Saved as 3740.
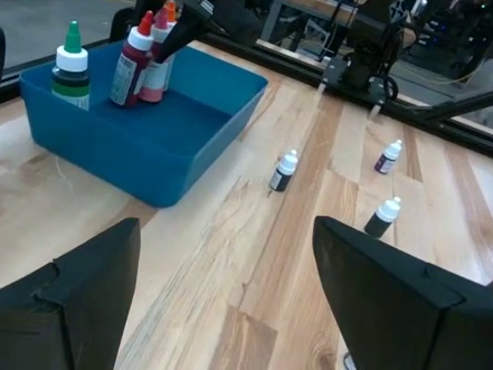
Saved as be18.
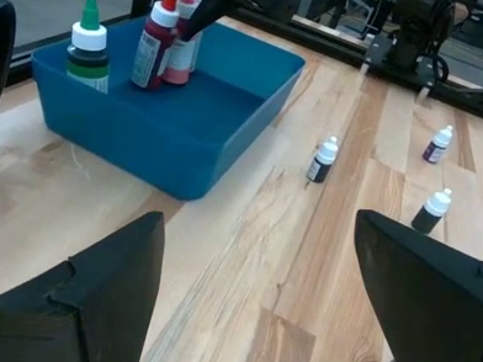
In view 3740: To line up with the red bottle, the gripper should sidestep left.
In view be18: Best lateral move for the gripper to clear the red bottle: right.
